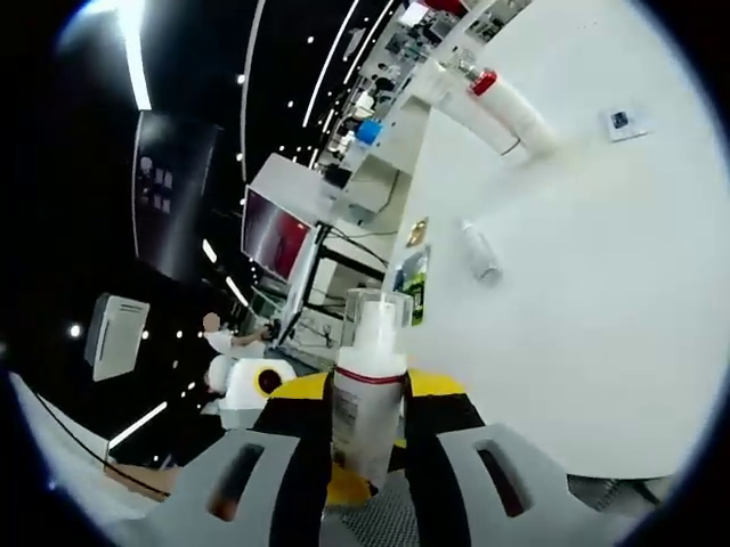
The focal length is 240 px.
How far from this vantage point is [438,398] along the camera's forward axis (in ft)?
0.252

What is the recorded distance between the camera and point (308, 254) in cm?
60.6

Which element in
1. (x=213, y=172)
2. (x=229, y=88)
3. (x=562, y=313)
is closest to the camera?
(x=562, y=313)

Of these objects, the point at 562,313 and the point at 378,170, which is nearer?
the point at 562,313

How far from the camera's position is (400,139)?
2.551 meters

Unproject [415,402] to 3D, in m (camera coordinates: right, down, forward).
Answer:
(0.017, 0.048, 0.076)

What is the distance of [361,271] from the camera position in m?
0.870

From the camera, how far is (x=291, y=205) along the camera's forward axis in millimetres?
4405

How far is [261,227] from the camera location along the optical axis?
687 millimetres

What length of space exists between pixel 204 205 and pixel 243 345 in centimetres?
193.8

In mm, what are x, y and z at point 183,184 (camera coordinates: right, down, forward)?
(-525, -243, 509)

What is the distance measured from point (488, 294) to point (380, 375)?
20.2 centimetres

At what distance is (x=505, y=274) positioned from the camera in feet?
0.775

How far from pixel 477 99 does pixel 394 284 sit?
38.2 cm

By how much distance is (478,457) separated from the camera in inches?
1.65

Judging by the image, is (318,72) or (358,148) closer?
(358,148)

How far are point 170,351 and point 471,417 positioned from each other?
15.998ft
